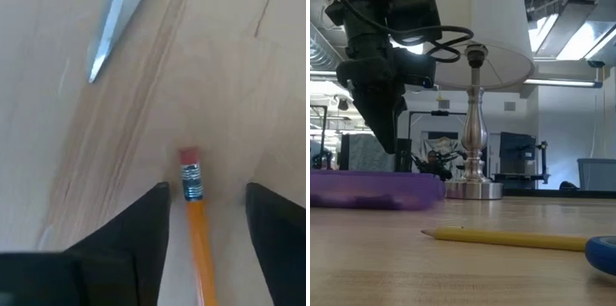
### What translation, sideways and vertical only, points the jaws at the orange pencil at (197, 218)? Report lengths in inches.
Left 0.2 inches; down 0.2 inches

